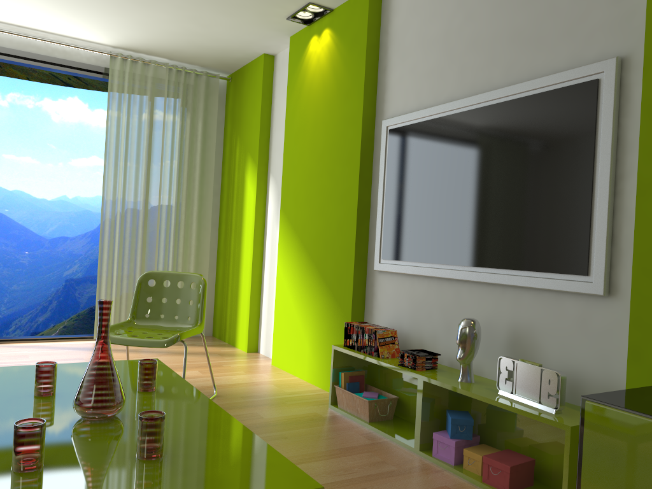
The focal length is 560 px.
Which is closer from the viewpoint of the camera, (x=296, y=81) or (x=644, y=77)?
(x=644, y=77)

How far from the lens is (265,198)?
5.00 m

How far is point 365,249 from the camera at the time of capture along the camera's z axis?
143 inches

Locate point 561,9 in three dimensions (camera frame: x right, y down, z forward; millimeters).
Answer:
(1032, -1026, 2470)

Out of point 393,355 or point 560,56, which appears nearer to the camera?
point 560,56

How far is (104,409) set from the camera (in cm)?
186

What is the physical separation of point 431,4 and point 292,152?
1.60m

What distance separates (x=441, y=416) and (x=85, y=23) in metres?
3.99

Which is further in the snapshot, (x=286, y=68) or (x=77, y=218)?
(x=77, y=218)

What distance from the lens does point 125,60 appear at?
16.8 ft

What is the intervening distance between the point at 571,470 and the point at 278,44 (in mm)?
3889

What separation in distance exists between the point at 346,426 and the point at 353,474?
64cm

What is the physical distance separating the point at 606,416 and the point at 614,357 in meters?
0.72

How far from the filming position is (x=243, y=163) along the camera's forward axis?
17.2 ft

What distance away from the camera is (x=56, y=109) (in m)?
10.5

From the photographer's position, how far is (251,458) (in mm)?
1637

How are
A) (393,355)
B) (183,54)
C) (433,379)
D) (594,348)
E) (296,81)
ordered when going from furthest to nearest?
1. (183,54)
2. (296,81)
3. (393,355)
4. (433,379)
5. (594,348)

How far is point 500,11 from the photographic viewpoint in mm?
2773

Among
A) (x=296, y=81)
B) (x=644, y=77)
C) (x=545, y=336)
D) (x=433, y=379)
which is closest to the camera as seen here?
(x=644, y=77)

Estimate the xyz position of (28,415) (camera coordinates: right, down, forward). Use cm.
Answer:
(-100, 58, 190)

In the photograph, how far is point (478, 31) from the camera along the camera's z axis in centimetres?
289

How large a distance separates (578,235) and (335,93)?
209cm

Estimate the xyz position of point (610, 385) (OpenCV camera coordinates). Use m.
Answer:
(1.11, 0.55, 2.19)
